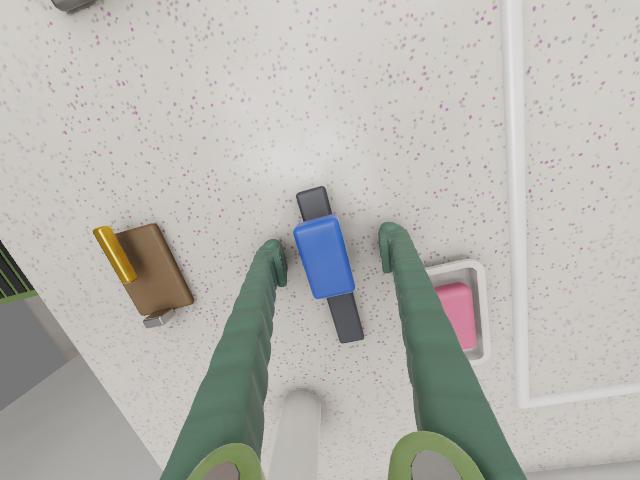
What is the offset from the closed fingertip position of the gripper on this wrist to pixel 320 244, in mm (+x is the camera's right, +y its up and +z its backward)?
(-11, 7, 48)

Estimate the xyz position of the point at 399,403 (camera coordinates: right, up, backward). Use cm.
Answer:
(10.6, -21.7, -29.8)

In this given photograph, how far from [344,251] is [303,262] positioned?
3.6 cm

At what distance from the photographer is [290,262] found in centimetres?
24.5

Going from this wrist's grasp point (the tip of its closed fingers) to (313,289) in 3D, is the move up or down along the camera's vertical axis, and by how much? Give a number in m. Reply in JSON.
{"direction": "down", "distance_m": 0.033}

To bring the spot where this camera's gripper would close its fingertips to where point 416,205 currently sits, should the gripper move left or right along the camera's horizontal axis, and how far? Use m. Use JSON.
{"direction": "right", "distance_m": 0.083}

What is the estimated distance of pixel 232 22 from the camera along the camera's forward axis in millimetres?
185

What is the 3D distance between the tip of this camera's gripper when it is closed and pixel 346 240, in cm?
1.9

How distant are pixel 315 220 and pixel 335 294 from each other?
6.8 cm

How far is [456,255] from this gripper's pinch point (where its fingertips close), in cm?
13.1

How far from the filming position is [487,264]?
0.236 m

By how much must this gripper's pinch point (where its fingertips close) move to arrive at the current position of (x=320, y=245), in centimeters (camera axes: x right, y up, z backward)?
(-1.1, 0.6, 4.7)

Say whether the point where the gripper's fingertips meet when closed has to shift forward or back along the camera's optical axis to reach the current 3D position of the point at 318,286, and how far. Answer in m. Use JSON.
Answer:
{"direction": "back", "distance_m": 0.036}

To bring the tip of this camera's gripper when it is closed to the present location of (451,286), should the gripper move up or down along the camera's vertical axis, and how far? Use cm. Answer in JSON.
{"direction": "down", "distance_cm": 3.7}

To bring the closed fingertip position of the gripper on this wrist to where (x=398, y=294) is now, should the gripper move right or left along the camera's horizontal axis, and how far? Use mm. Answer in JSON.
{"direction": "right", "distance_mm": 32}

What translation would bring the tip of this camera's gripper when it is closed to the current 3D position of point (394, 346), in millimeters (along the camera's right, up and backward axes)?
(78, -118, -39)

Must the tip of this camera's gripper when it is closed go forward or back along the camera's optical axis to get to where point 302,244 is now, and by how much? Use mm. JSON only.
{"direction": "back", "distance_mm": 47}

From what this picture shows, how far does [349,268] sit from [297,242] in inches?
1.96

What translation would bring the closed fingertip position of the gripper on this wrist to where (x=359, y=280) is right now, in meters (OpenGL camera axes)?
(0.032, -0.034, -0.015)

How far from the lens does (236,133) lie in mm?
210
